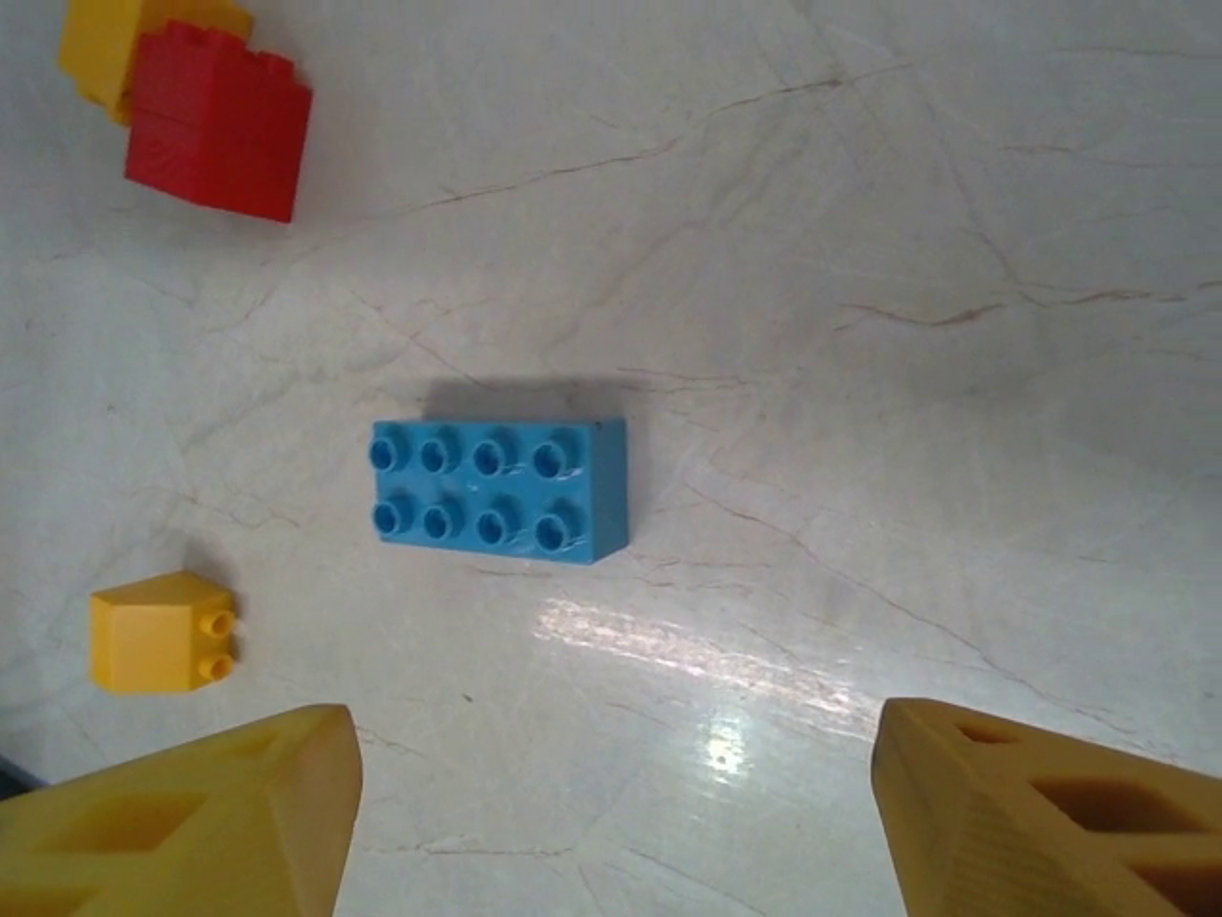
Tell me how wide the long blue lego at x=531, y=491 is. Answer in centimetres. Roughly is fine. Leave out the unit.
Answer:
3
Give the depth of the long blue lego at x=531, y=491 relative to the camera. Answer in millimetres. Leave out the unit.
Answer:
172
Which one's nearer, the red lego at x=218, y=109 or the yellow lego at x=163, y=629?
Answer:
red lego
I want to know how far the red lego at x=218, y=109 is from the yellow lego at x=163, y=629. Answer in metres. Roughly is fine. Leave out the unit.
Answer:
0.16
